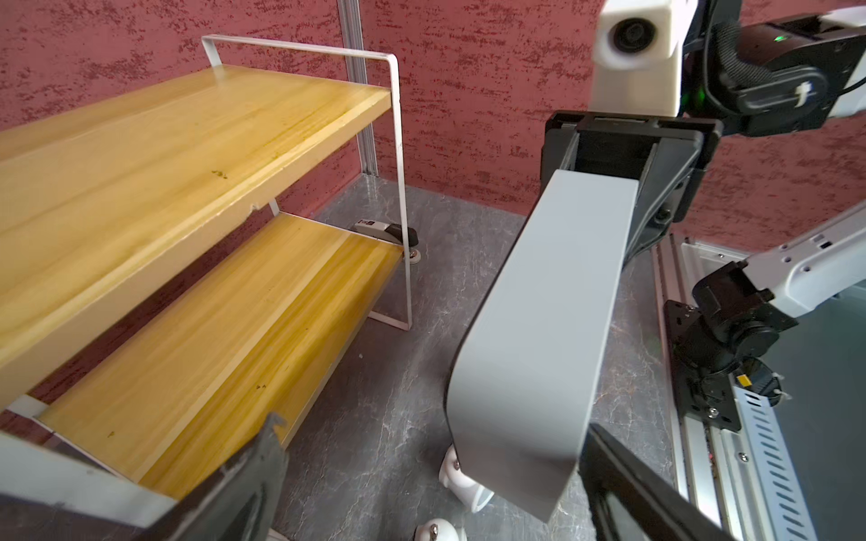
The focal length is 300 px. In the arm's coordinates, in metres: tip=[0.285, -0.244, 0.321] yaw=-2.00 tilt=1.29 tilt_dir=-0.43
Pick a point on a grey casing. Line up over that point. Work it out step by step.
Grey casing: at (540, 327)
Where the gripper would land: below the picture
Gap right in the picture ≈ 0.036 m
Gap up in the picture ≈ 0.026 m
Picture right, in the arm's axes = (cos(yaw), sin(yaw)) = (cos(-2.00), sin(-2.00)) = (-0.416, -0.909)
Picture up, in the arm's axes = (-sin(yaw), cos(yaw)) = (0.909, -0.416)
Move = gap right × picture right + gap up × picture up = 0.036 × (-0.416, -0.909) + 0.026 × (0.909, -0.416) = (0.009, -0.044) m
New position = tip + move = (0.285, -0.244) + (0.009, -0.044) = (0.294, -0.288) m
Length of the move = √(0.009² + (-0.044)²) = 0.045 m
Lined up to begin with (within 0.02 m)? 0.045 ≥ 0.02, so no
